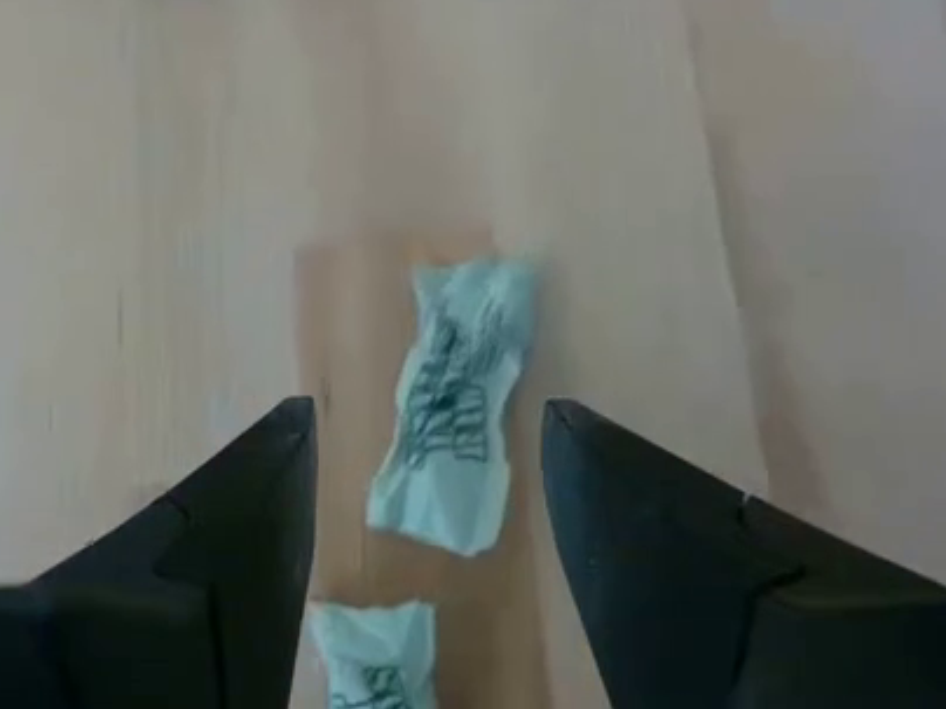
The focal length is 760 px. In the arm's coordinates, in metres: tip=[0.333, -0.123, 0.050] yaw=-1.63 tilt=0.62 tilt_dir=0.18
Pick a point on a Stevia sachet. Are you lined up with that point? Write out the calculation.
Stevia sachet: pixel (450, 403)
Spot straight below the gripper: (446, 446)
Gap right in the picture ≈ 0.001 m
Gap up in the picture ≈ 0.007 m
Picture right, in the arm's axes = (cos(yaw), sin(yaw)) = (cos(-1.63), sin(-1.63)) = (-0.059, -0.998)
Picture up, in the arm's axes = (-sin(yaw), cos(yaw)) = (0.998, -0.059)
Move = gap right × picture right + gap up × picture up = 0.001 × (-0.059, -0.998) + 0.007 × (0.998, -0.059) = (0.007, -0.001) m
Goal = tip + move = (0.333, -0.123) + (0.007, -0.001) = (0.340, -0.124) m
Length of the move = √(0.007² + (-0.001)²) = 0.007 m
Lined up (within 0.02 m)? 0.007 < 0.02, so yes
